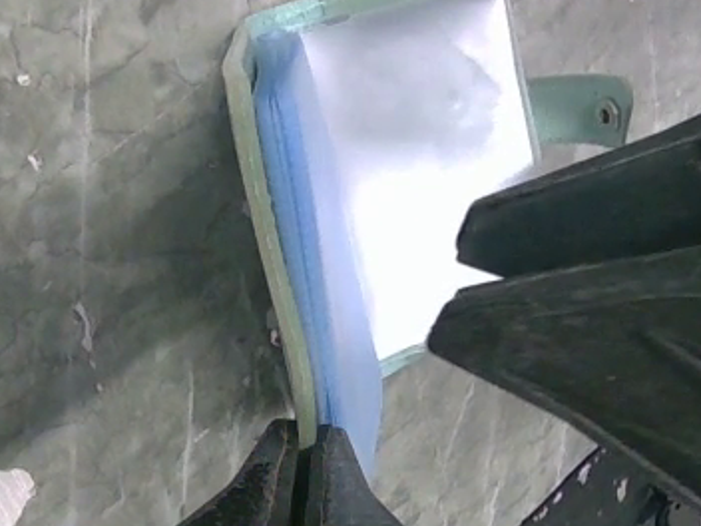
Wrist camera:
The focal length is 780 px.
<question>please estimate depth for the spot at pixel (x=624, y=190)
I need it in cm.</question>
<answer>~14.8 centimetres</answer>
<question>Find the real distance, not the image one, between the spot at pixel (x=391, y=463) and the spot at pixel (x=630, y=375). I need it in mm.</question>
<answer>~126 millimetres</answer>
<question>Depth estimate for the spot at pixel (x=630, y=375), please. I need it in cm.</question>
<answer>~12.7 centimetres</answer>
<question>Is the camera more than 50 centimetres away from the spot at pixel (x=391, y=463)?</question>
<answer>No</answer>
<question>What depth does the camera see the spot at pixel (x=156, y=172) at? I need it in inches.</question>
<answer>~6.8 inches</answer>
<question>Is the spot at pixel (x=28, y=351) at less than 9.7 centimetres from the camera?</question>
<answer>No</answer>
